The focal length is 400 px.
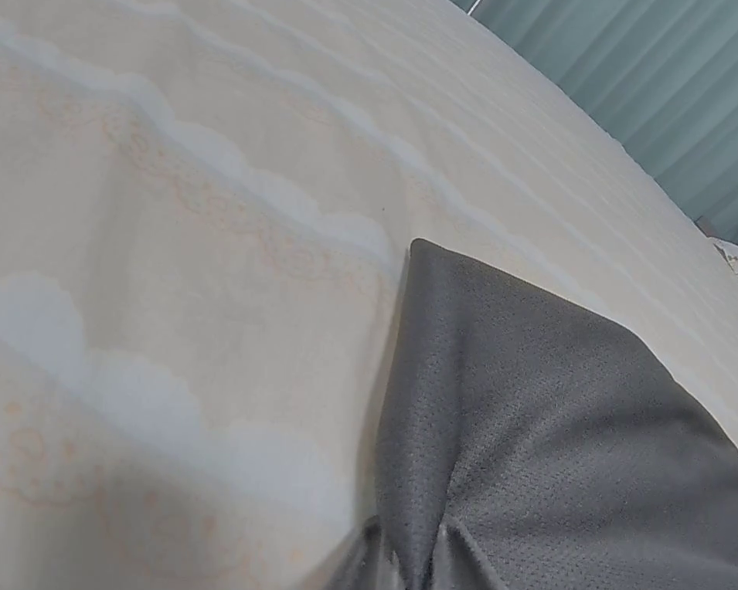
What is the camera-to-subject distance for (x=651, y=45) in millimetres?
1084

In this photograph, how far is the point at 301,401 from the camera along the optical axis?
89mm

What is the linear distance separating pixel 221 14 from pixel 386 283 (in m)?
0.18

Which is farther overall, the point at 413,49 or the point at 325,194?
the point at 413,49

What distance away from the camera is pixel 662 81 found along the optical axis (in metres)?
1.14

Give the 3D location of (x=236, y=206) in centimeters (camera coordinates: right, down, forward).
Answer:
(-3.8, -2.5, 11.3)

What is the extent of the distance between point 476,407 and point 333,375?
45mm

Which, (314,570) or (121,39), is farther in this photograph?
(121,39)

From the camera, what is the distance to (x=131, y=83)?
119 mm

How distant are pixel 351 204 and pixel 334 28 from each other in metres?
0.20

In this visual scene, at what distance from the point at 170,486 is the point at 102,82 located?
0.12m

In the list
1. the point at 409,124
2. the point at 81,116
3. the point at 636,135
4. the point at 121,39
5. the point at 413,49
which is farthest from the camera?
the point at 636,135

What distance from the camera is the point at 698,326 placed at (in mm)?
329

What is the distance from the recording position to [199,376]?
0.08 metres

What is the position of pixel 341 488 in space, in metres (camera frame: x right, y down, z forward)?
(-0.006, 0.041, 0.081)

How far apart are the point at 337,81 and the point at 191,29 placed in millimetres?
76

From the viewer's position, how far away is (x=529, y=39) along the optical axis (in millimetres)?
1219

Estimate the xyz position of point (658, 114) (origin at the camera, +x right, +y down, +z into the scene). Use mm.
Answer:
(1079, -709, 1221)

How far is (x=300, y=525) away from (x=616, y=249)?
1.068ft

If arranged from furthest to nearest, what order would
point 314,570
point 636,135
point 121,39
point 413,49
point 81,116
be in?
point 636,135 > point 413,49 > point 121,39 > point 81,116 > point 314,570

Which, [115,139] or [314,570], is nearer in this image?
[314,570]

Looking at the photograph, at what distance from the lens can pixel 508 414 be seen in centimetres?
11.5

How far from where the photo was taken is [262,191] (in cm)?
12.2
